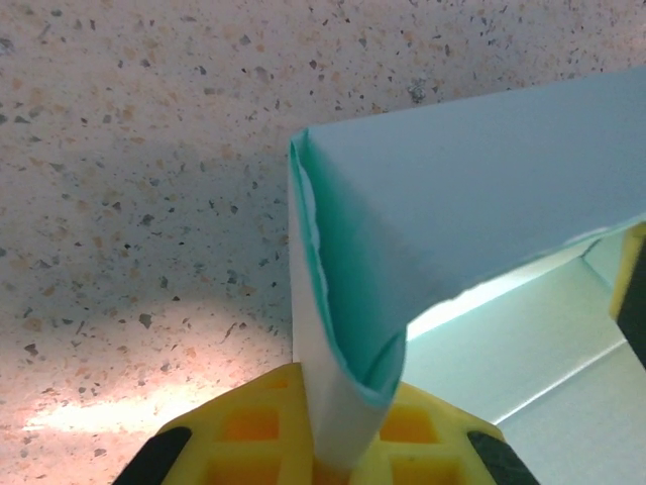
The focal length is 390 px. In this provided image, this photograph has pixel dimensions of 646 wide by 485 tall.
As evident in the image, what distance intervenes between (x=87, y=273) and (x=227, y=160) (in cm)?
4.9

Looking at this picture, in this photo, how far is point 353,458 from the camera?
0.055 metres

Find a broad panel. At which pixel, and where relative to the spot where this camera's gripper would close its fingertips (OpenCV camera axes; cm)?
[474, 182], offset (2.4, -4.4, -2.8)

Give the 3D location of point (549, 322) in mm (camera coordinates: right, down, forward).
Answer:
(96, 34, 164)

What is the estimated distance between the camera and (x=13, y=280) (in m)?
0.098

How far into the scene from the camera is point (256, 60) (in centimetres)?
11.5

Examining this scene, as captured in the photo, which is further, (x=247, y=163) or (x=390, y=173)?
(x=247, y=163)

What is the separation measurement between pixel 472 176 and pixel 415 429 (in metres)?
0.045

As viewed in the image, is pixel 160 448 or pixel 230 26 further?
pixel 230 26

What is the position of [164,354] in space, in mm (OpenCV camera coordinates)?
(-47, 33, 115)

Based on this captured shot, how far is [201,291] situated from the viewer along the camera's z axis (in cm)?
11.7

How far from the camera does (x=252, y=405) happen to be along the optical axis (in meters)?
0.071

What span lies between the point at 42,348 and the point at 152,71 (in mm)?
79

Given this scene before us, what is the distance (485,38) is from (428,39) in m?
0.027

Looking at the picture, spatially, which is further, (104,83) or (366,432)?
(104,83)

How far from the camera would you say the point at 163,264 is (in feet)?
0.367

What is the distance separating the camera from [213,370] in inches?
4.80

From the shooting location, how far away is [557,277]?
0.170 m
